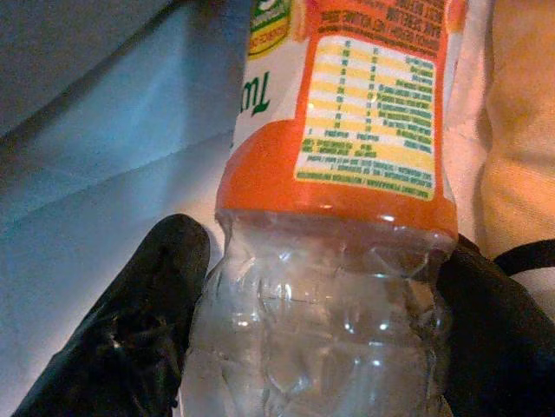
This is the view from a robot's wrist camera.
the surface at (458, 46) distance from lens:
8 centimeters
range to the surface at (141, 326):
6 centimeters
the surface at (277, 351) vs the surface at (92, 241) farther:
The surface at (92, 241)
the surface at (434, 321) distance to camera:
7 centimeters
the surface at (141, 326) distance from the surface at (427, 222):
6 centimeters
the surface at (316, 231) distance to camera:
7 centimeters
